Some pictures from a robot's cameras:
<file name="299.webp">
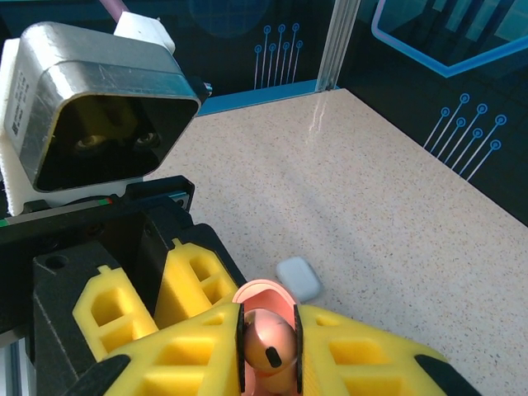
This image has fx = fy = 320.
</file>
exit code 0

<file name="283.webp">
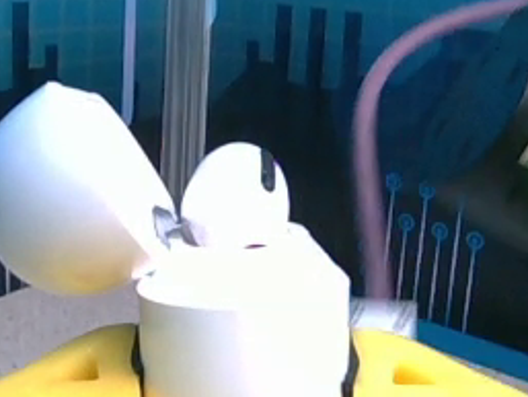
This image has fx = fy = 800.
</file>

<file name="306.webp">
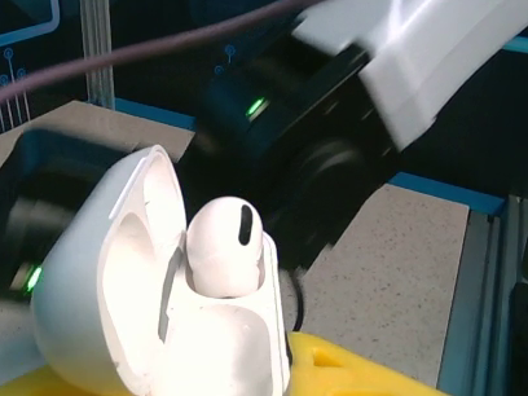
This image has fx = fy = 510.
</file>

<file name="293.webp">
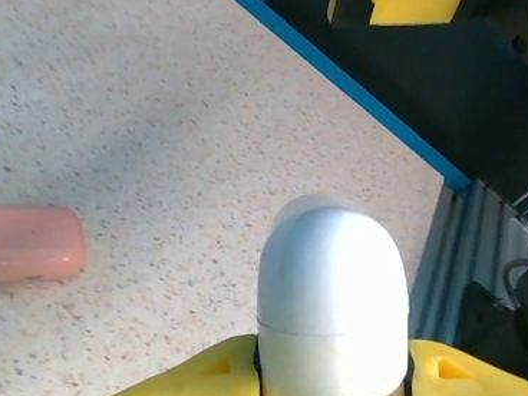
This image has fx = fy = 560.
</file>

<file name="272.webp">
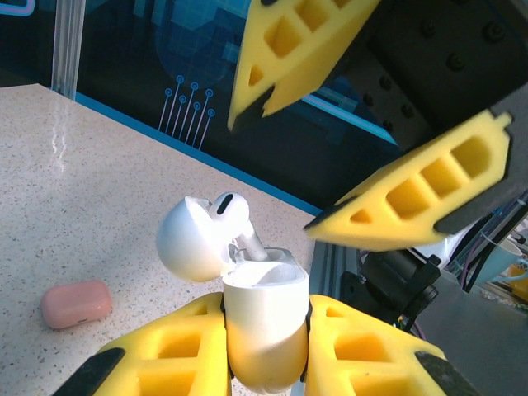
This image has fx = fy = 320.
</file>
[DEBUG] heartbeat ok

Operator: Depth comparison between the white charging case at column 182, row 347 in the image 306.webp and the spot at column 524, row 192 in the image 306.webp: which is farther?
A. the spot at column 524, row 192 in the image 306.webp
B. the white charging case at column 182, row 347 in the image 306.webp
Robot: A.
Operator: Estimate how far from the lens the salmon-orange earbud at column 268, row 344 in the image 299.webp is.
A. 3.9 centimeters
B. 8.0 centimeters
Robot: B.
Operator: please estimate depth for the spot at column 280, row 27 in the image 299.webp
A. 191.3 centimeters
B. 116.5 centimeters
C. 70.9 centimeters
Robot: C.
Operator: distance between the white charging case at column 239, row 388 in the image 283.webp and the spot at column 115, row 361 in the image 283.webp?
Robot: 1.5 centimeters
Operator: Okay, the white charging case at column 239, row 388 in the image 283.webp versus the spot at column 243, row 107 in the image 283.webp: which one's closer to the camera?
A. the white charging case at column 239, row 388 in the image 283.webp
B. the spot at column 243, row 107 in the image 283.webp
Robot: A.
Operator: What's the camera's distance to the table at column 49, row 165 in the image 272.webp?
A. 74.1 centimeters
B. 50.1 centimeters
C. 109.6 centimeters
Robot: B.
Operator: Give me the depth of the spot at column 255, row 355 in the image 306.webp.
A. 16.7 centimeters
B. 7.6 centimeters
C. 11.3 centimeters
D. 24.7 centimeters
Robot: B.
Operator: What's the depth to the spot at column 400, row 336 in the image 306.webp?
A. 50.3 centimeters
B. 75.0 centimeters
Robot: A.
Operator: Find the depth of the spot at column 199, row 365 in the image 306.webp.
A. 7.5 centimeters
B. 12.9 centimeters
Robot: A.
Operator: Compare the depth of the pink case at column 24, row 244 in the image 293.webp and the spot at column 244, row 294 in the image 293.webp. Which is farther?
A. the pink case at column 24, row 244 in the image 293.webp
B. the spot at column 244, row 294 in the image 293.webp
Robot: B.
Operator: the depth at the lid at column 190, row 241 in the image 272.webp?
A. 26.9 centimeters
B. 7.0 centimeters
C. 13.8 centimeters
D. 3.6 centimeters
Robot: B.
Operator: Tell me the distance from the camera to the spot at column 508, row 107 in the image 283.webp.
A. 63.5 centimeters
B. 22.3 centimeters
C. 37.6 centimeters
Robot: B.
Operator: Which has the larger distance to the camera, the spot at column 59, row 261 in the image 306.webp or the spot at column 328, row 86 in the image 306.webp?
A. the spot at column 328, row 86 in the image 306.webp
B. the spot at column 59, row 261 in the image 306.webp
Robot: A.
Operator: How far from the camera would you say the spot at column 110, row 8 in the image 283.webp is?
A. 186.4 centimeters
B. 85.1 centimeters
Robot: B.
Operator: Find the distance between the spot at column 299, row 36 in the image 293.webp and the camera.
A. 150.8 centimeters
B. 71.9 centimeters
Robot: B.
